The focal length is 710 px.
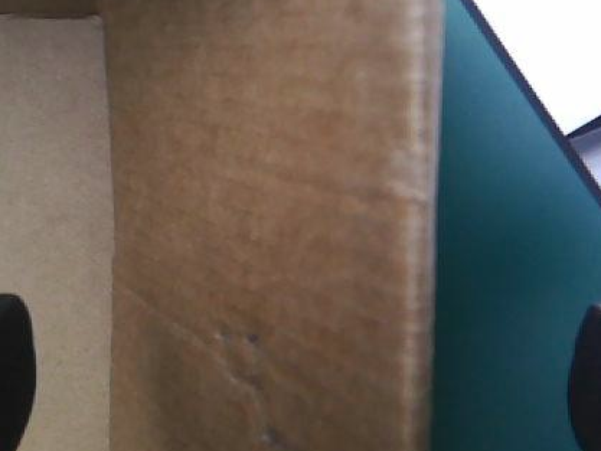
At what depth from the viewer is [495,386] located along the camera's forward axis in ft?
0.669

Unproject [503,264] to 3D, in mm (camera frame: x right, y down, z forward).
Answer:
(56, 10, 197)

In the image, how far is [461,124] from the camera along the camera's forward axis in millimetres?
192

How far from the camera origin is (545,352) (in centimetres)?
20.0

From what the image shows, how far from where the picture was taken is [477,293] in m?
0.200

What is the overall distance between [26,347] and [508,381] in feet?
0.439

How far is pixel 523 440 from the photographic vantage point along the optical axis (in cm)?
20.6

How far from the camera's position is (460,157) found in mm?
194

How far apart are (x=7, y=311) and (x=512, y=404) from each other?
0.144 metres

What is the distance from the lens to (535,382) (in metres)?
0.202

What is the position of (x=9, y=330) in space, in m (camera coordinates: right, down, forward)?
(-0.045, 0.016, 0.112)

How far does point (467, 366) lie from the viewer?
204 mm

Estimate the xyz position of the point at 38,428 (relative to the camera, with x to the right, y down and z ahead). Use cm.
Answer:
(-7.5, 5.8, 21.2)

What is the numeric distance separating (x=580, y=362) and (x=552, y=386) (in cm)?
8.6

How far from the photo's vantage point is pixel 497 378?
20.4 cm
